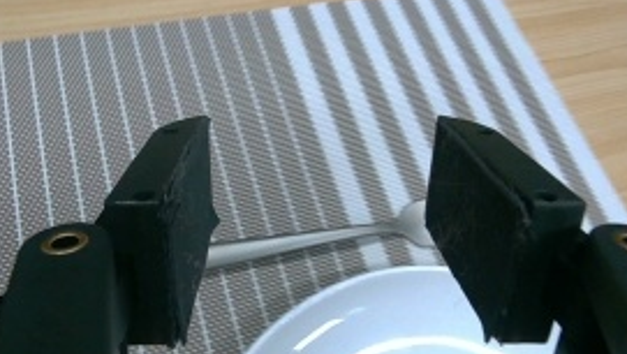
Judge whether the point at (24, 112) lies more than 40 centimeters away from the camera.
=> Nope.
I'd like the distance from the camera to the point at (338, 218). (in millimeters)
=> 238 millimeters.
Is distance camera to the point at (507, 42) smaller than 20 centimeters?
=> Nope.
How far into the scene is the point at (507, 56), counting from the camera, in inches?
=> 12.0 inches.
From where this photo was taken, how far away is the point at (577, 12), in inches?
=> 13.2 inches.
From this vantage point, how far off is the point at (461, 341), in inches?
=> 8.7 inches.
